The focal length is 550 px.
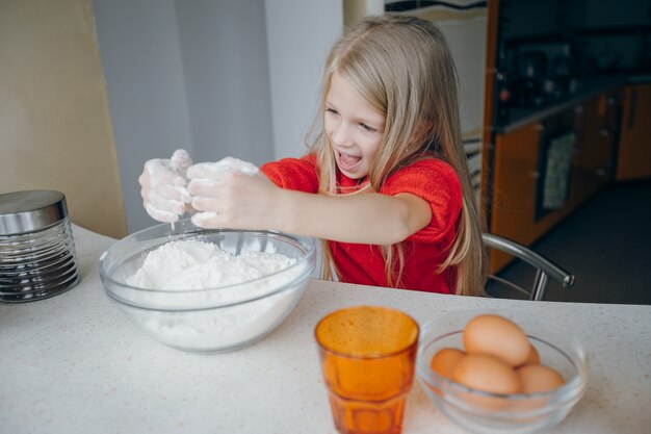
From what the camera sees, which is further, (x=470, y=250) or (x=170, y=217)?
(x=470, y=250)

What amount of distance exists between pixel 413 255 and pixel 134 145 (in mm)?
1208

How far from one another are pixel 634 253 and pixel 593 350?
302cm

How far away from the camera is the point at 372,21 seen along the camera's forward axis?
3.97ft

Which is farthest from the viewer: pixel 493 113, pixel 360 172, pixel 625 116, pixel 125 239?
pixel 625 116

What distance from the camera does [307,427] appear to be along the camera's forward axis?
65cm

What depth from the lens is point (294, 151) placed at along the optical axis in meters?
2.41

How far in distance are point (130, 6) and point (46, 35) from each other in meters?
0.54

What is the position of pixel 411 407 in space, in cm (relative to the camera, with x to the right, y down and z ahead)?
(11, 24, 68)

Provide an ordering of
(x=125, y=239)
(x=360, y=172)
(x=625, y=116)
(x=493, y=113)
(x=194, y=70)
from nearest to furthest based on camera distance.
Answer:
(x=125, y=239) → (x=360, y=172) → (x=194, y=70) → (x=493, y=113) → (x=625, y=116)

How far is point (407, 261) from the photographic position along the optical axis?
1.29 m

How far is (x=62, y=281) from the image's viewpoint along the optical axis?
1052mm

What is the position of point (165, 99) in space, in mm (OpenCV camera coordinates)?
(-620, -456, 2123)

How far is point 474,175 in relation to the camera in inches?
106

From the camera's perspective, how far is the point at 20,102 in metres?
1.44

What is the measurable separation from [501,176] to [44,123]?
6.98 feet

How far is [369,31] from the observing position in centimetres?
118

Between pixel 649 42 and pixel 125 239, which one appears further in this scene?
pixel 649 42

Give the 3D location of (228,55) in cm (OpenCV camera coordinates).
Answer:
(-41, -68, 231)

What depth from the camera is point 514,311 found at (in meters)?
0.88

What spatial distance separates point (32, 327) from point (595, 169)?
4094 millimetres

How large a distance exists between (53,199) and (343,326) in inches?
27.3

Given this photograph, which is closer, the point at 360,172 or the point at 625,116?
the point at 360,172
